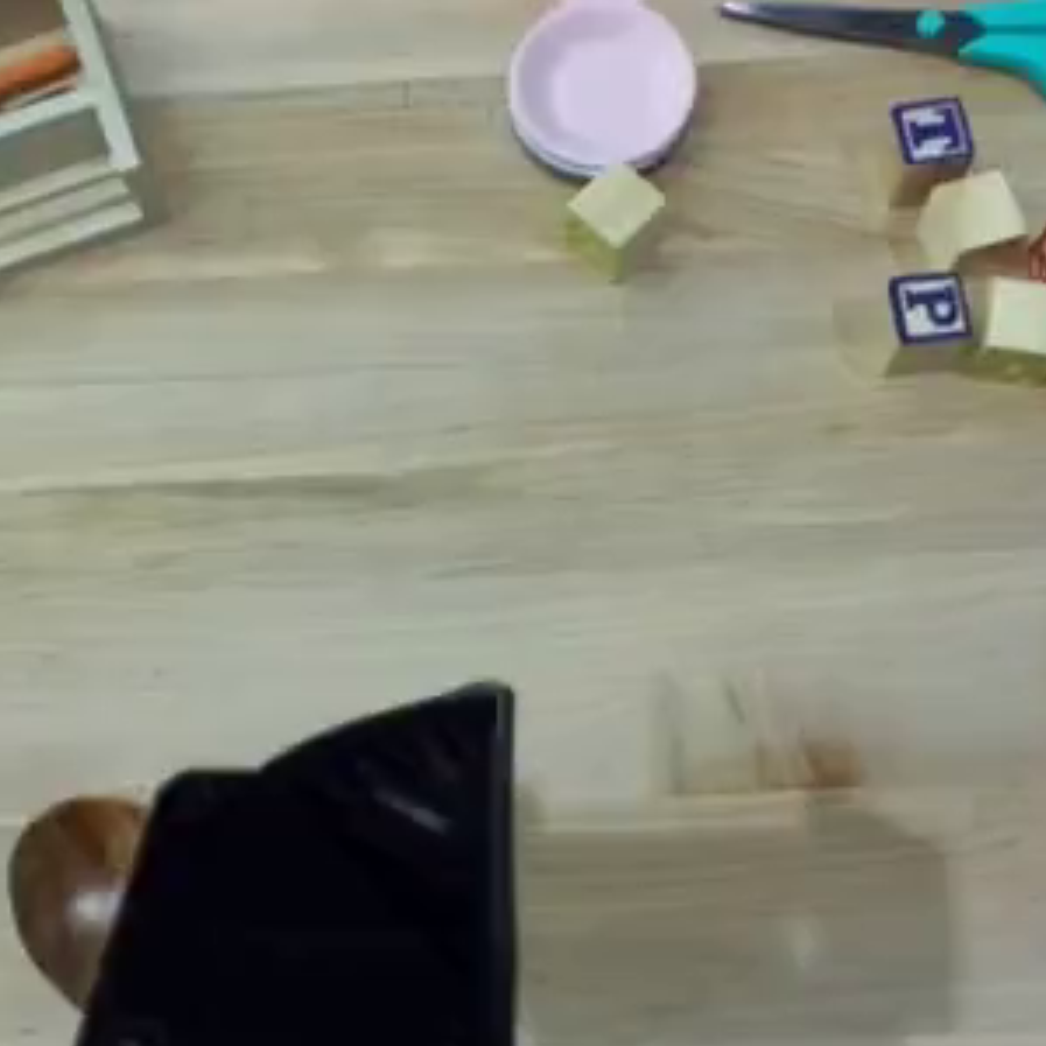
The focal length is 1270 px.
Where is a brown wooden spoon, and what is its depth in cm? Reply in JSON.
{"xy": [71, 855], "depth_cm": 47.2}
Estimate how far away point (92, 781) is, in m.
0.500
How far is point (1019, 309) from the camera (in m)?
0.500
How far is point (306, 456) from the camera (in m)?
0.529
